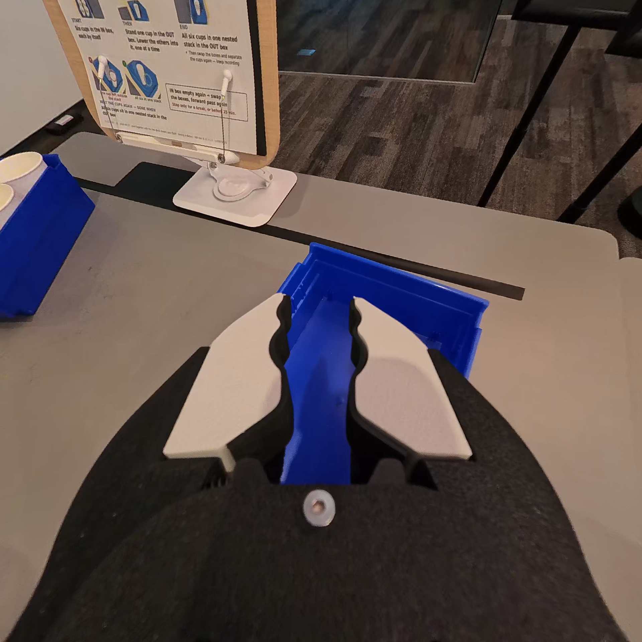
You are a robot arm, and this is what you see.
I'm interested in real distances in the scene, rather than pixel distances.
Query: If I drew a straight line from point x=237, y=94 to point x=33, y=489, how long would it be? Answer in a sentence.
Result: My estimate is 54.3 cm.
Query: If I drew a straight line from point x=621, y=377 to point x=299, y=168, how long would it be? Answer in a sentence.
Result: My estimate is 183.0 cm.
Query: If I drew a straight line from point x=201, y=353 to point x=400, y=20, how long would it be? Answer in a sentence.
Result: My estimate is 416.1 cm.
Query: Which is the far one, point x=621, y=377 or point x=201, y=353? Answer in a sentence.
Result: It's point x=621, y=377.
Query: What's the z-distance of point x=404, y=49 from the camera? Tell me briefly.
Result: Estimated at 241.8 cm.
